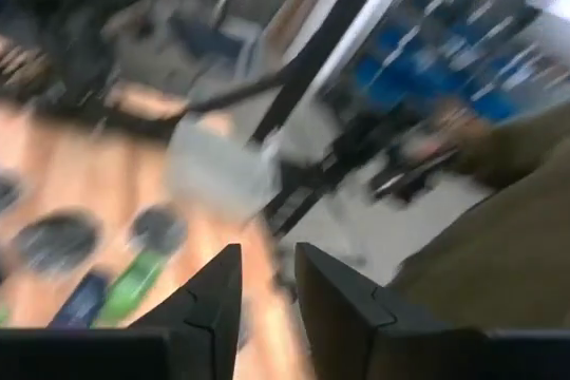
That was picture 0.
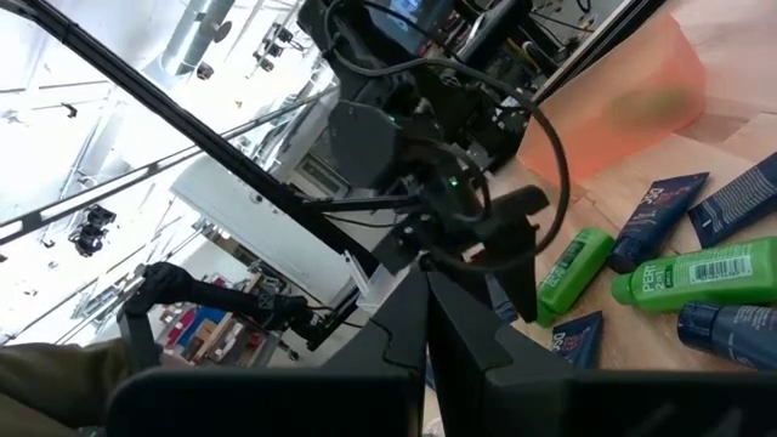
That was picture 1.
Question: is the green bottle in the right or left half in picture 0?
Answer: left

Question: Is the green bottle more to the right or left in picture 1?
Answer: right

